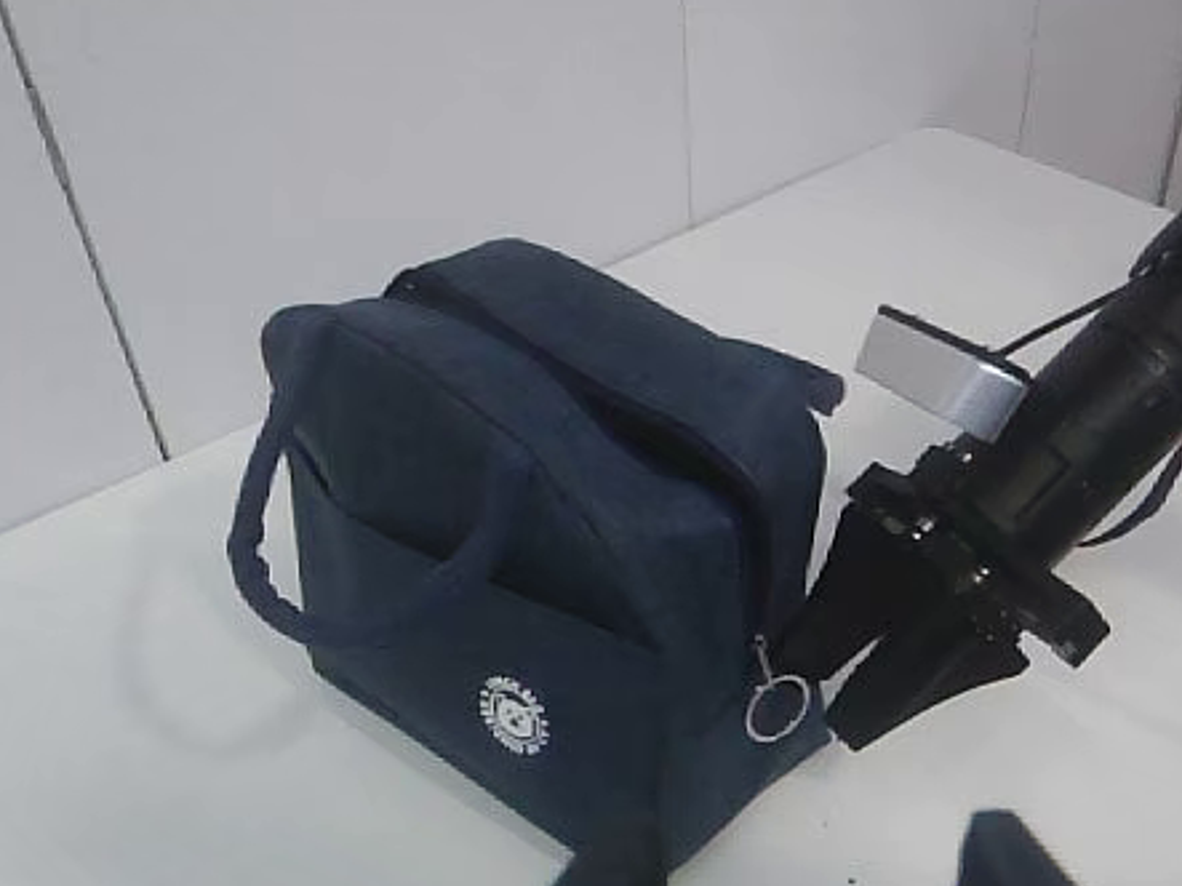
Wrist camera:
The actual distance between the bag at (x=556, y=484) and the round white logo at (x=513, y=716) is close to 11.1cm.
The breadth of the bag at (x=556, y=484) is about 19.6cm.
The estimated depth of the round white logo from the camera is 49.6cm.
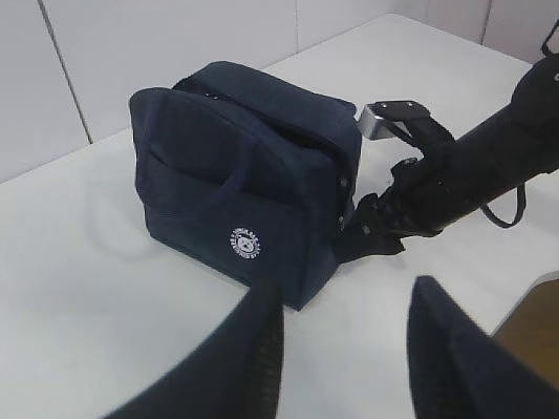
The actual distance between the round white logo at (x=243, y=241) and the bag at (x=248, y=156) is close to 9.5cm.
The estimated depth of the round white logo from the camera is 48.5cm.
